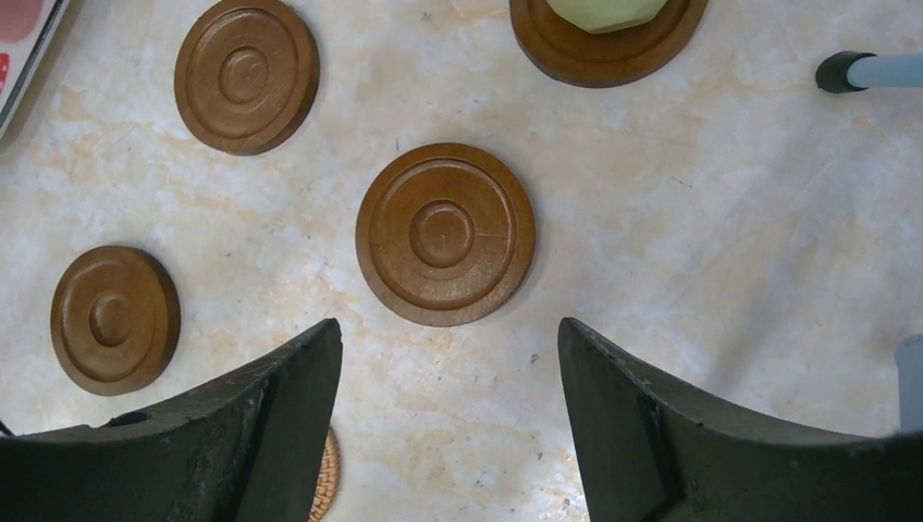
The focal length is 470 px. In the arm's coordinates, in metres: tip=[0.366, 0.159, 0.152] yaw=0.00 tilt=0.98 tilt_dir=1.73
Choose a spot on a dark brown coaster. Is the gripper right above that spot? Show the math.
Dark brown coaster: pixel (446, 222)
Where the gripper would land: (504, 318)
Error right in the image ≈ -0.035 m
Error up in the image ≈ 0.057 m
Image right, in the arm's axes = (cos(yaw), sin(yaw)) = (cos(0.00), sin(0.00)) = (1.000, 0.000)
Image up, in the arm's axes = (-sin(yaw), cos(yaw)) = (0.000, 1.000)
Move = error right × image right + error up × image up = -0.035 × (1.000, 0.000) + 0.057 × (0.000, 1.000) = (-0.035, 0.057) m
New position = tip + move = (0.366, 0.159) + (-0.035, 0.057) = (0.331, 0.216) m
Length of the move = √((-0.035)² + 0.057²) = 0.067 m
Lined up (within 0.02 m)? 0.067 ≥ 0.02, so no
